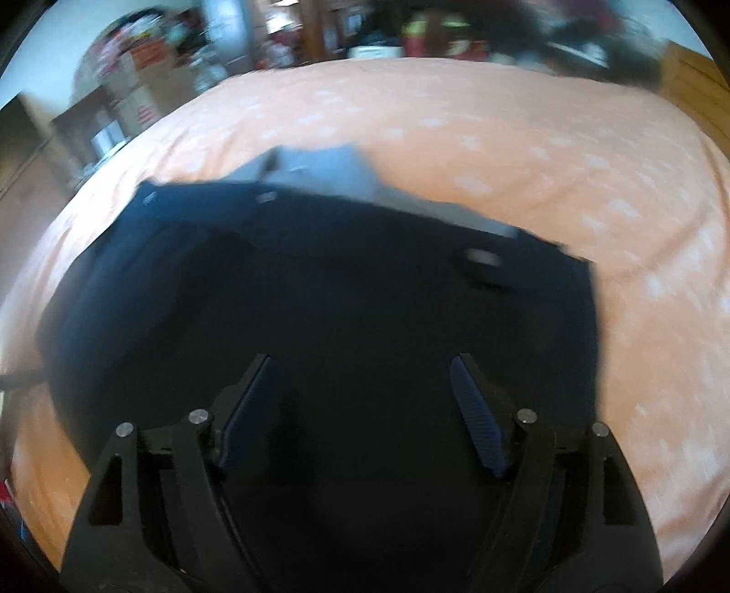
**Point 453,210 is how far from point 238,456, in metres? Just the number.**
0.240

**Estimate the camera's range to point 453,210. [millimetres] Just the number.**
237

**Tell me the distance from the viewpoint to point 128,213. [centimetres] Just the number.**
27.6

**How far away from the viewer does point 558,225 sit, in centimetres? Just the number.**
22.3

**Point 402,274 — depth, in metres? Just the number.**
0.191

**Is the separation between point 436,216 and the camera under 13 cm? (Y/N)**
N.

